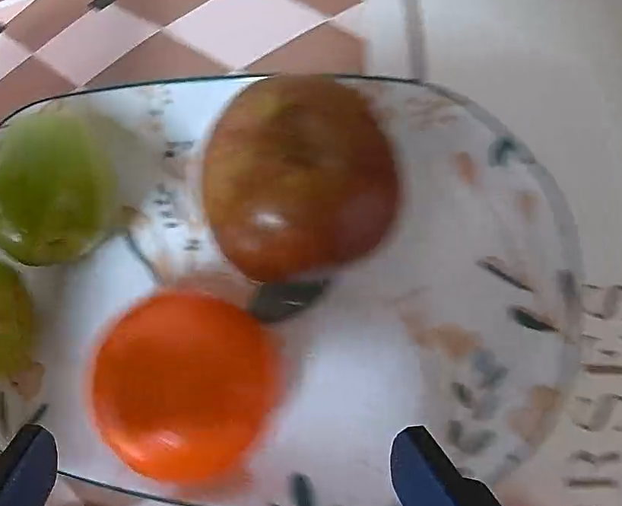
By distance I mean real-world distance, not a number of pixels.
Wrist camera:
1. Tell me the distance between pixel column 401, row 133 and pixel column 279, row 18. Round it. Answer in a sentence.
My estimate is 9 cm.
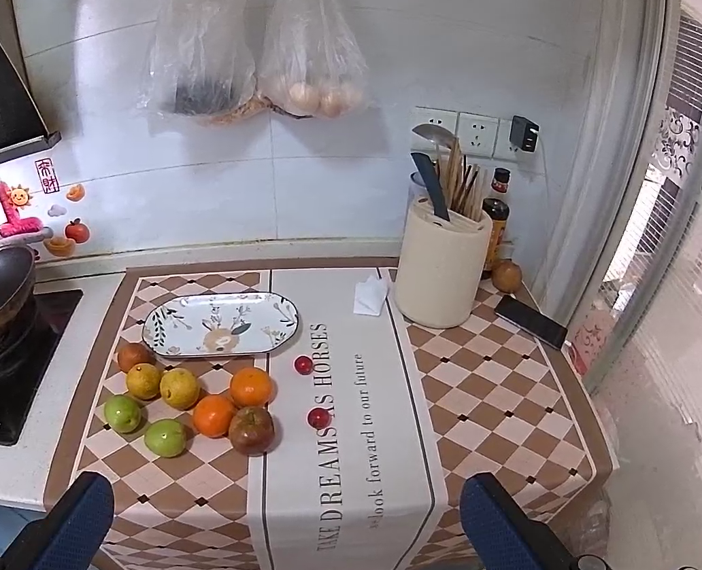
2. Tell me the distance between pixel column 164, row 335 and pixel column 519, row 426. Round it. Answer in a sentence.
My estimate is 62 cm.
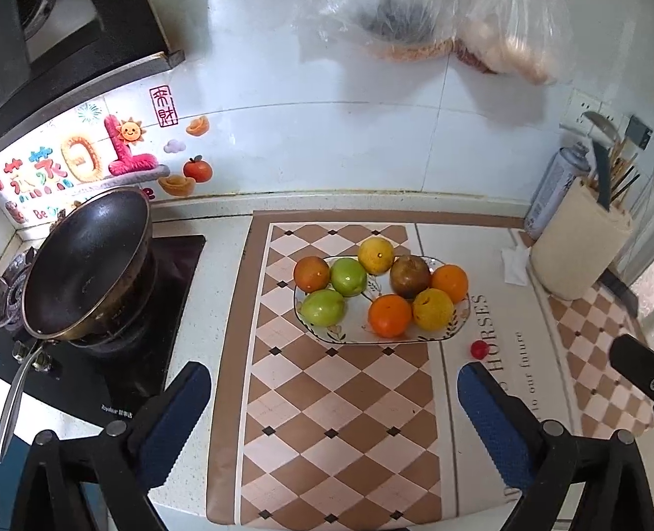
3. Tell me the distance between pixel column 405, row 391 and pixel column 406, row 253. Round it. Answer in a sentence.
My estimate is 25 cm.
